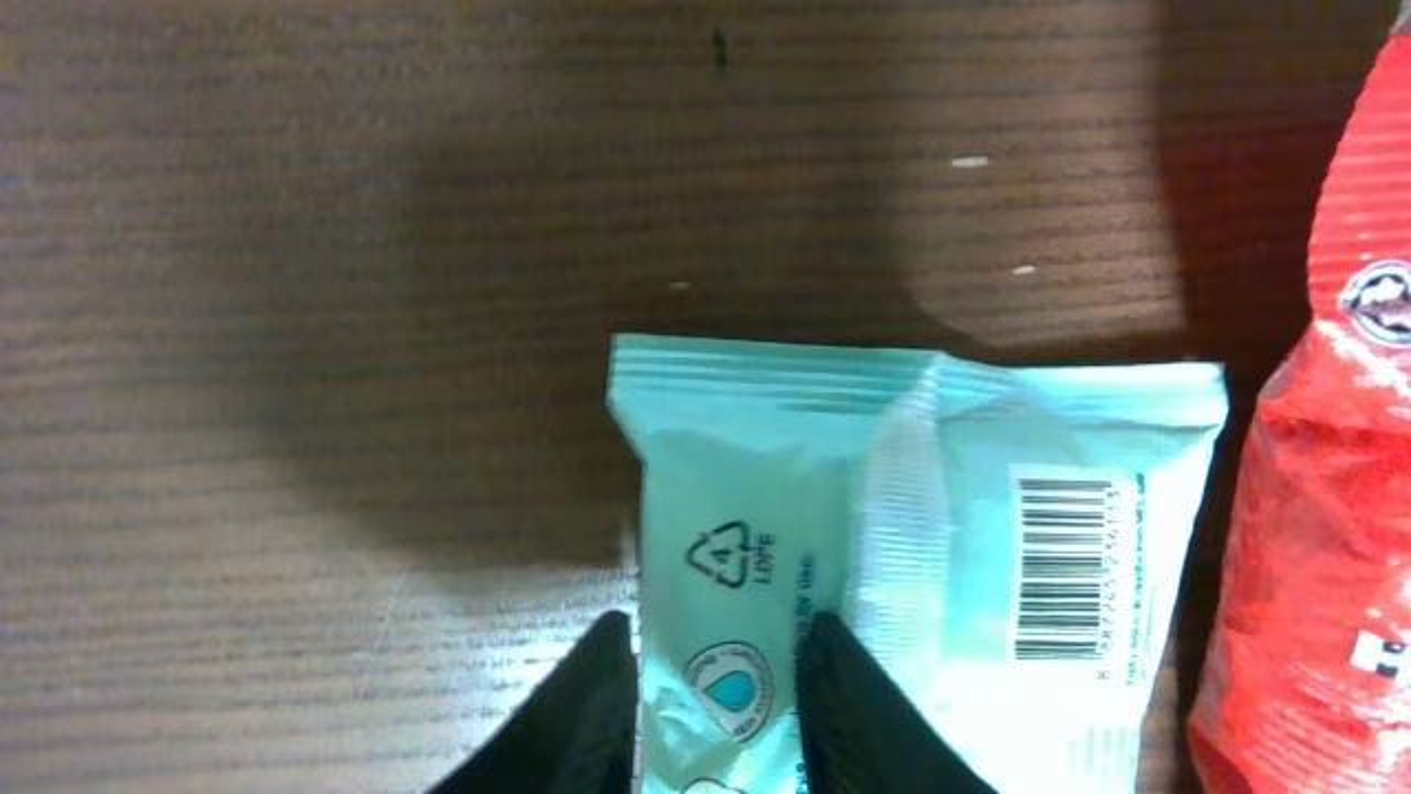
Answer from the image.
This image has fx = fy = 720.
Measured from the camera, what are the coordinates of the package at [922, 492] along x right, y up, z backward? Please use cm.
(2.9, -1.3, -9.9)
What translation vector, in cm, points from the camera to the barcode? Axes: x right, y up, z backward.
(5.0, -1.5, -10.1)
